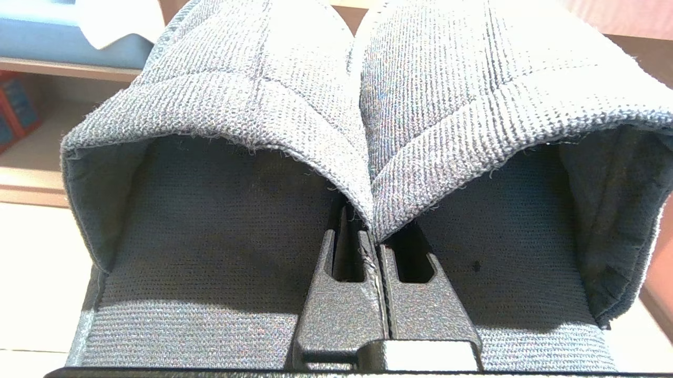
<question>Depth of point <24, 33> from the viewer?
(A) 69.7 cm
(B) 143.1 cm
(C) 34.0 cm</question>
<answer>A</answer>
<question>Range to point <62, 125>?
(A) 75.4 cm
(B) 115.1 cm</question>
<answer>B</answer>
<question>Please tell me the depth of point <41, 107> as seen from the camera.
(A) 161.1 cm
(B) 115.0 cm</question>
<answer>B</answer>
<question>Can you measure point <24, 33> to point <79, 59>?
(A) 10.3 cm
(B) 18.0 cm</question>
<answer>A</answer>
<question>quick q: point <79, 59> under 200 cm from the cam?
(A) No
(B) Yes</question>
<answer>B</answer>
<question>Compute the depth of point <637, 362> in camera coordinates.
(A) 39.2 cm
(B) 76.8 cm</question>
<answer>B</answer>
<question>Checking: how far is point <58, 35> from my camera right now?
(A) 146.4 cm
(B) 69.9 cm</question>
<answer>B</answer>
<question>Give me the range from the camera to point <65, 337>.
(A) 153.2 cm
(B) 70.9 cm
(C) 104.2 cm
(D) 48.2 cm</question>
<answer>B</answer>
